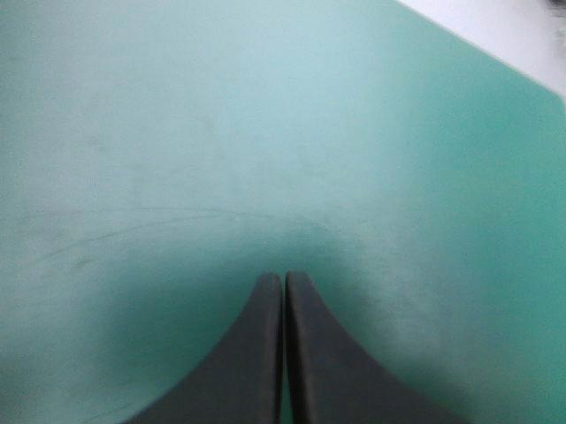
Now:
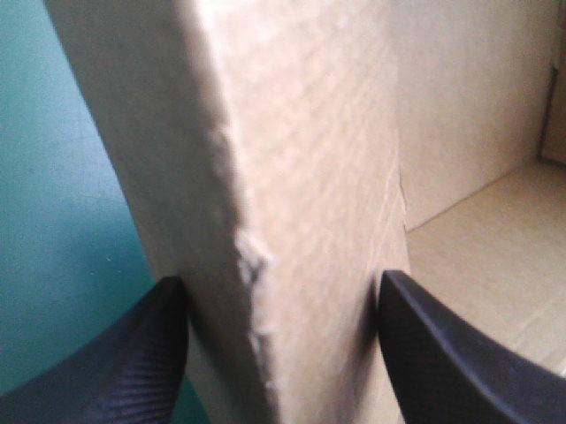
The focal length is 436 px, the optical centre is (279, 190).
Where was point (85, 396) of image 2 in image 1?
on the gripper
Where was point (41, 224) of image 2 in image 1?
[95, 326]
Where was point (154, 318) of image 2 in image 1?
on the gripper
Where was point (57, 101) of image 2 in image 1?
[119, 193]
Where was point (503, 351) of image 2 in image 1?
on the gripper
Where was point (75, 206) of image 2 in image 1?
[129, 305]
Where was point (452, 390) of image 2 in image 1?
on the gripper
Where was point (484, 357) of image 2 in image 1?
on the gripper
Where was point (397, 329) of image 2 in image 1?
on the gripper
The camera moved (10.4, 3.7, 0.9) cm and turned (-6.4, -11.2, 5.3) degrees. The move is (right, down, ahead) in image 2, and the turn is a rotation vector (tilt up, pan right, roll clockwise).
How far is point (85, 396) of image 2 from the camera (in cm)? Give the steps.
Same point in image 1: it moves with the camera, so can't triangulate
Estimated depth ≈ 6.5 cm
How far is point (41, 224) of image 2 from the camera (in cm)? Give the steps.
Same point in image 1: (95, 326)
Lens distortion: small
Corrected for the turn = (95, 326) rotated by (6.4, 11.2, -5.3) degrees = (202, 279)
Parallax in x = 202 - 41 = 161 px
Pixels from centre = 202 - 279 = -77 px
Depth = (focal length × move right - pixels from centre × move ahead) / parallax = (436 × 10.4 - (-77) × 0.9) / 161 = (4534.4 - (-69.3)) / 161 = 4603.7 / 161 = 28.6 cm
